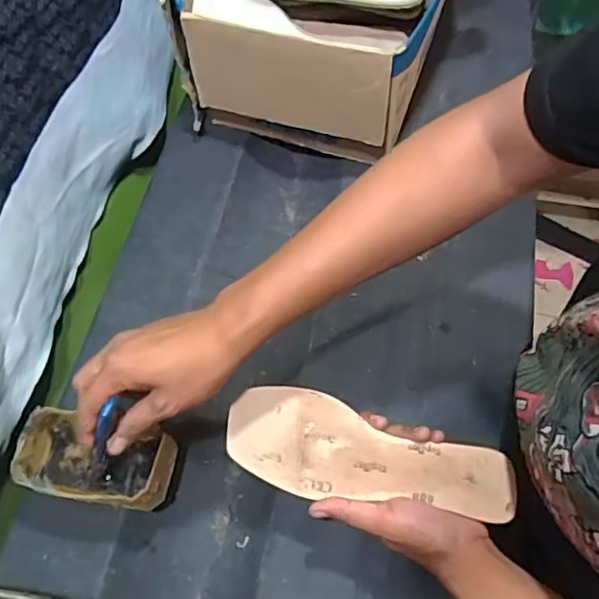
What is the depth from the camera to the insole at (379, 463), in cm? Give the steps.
Edge pixels: (228, 417), (515, 512)
Real size parallel to the image plane ~ 25.8 cm
Size in pixels = sqrt((515 - 228)**2 + (512 - 417)**2) = 302 px
Focal length ~ 590 px
Distance from the camera = focal length * real size / size in pixels = 590 * 25.8 / 302 = 50.4 cm
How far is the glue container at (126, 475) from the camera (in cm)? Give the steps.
Edge pixels: (16, 442), (172, 479)
Real size parallel to the image plane ~ 14.7 cm
Size in pixels = sqrt((172 - 16)**2 + (479 - 442)**2) = 160 px
Distance from the camera = focal length * real size / size in pixels = 590 * 14.7 / 160 = 54.2 cm
